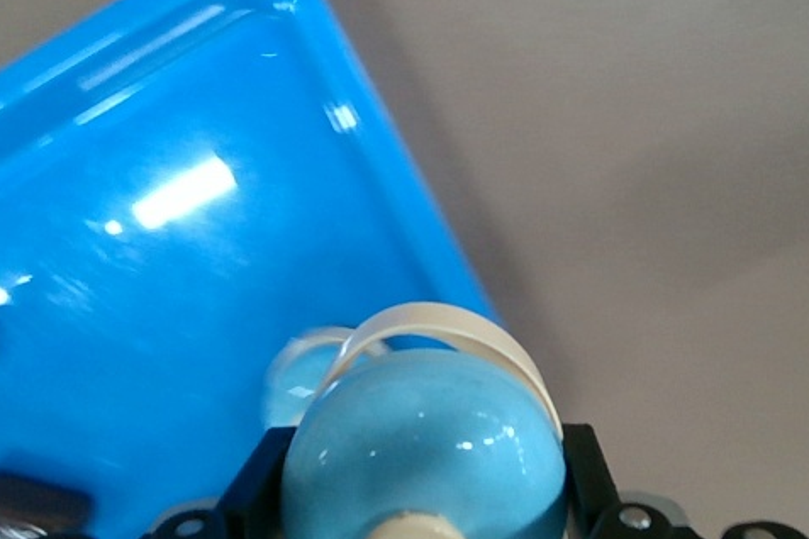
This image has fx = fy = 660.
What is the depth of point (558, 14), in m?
0.288
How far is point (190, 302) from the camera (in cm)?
31.4
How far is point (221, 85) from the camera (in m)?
0.294
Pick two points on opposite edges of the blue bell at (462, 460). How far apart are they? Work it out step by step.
Real size ≈ 5.4 cm
Endpoints: (285, 460), (563, 460)
Apparent size = 563 - 285 = 278 px
